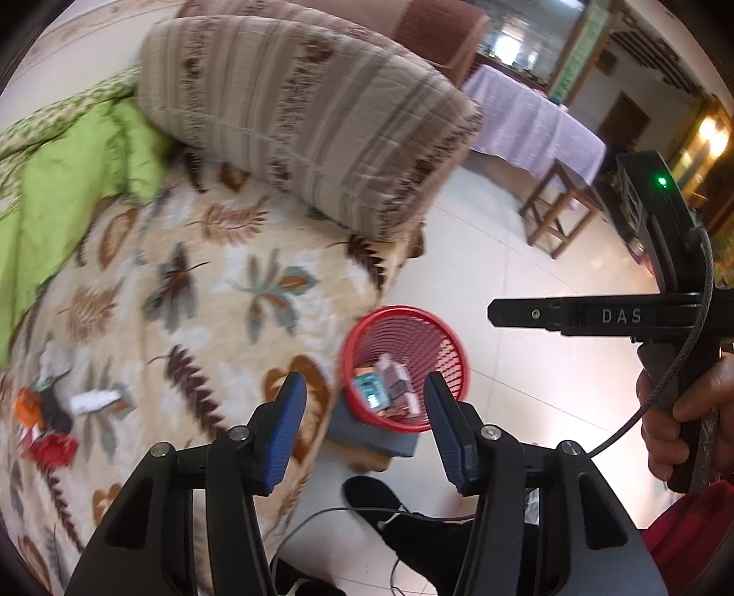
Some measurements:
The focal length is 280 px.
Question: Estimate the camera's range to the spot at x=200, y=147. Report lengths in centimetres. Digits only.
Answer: 52.5

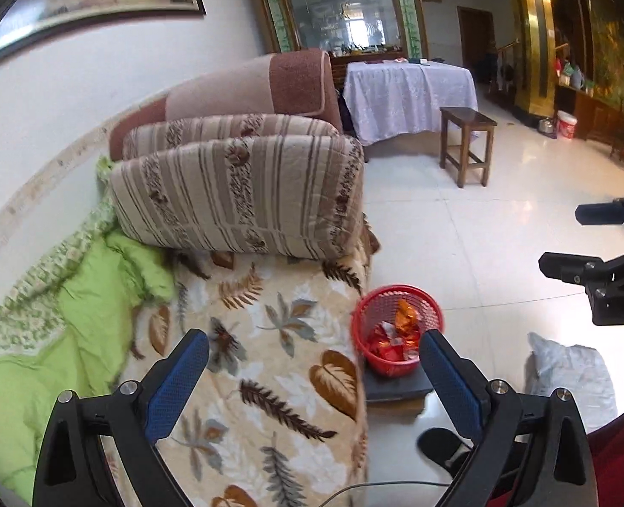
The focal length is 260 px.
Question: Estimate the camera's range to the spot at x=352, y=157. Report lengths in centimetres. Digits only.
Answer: 53.9

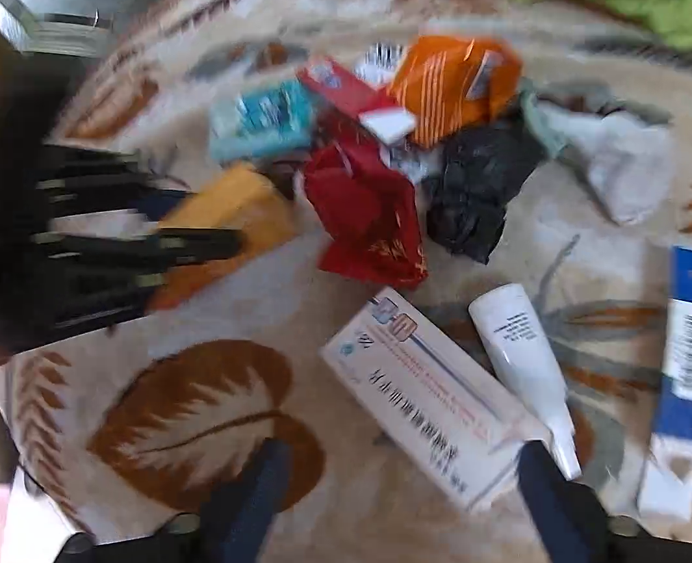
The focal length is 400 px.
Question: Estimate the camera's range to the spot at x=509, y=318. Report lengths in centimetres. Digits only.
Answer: 16.9

